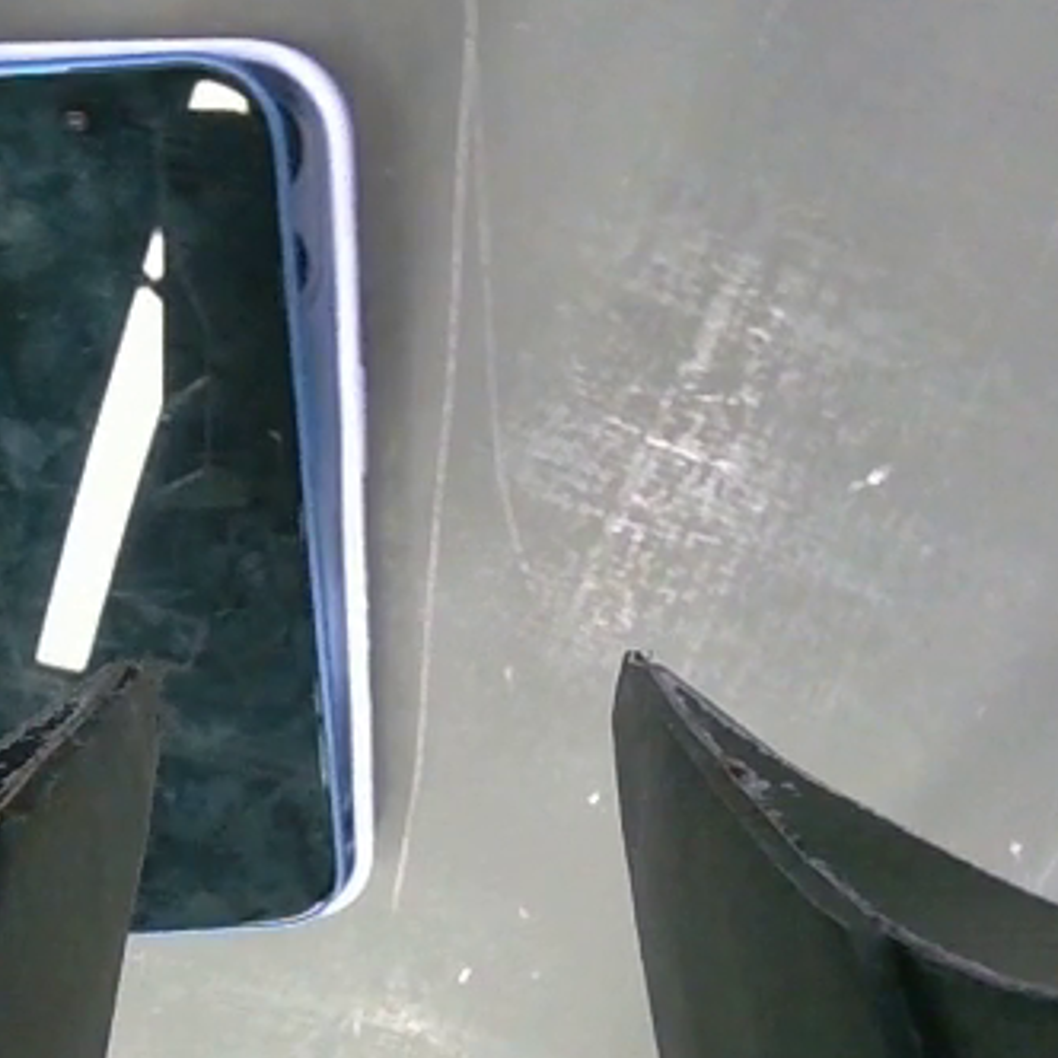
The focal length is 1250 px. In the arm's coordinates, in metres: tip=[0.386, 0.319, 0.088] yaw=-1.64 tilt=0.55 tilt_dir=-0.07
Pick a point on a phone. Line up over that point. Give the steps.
Phone: pixel (81, 250)
Spot straight below the gripper: (391, 511)
Error right in the picture ≈ -0.043 m
Error up in the picture ≈ 0.046 m
Picture right, in the arm's axes = (cos(yaw), sin(yaw)) = (cos(-1.64), sin(-1.64)) = (-0.069, -0.998)
Picture up, in the arm's axes = (-sin(yaw), cos(yaw)) = (0.998, -0.069)
Move = error right · picture right + error up · picture up = -0.043 · (-0.069, -0.998) + 0.046 · (0.998, -0.069) = (0.049, 0.040) m
New position = tip + move = (0.386, 0.319) + (0.049, 0.040) = (0.435, 0.359) m
Distance to move = √(0.049² + 0.040²) = 0.063 m
Lined up before moving (within 0.02 m)? 0.063 ≥ 0.02, so no
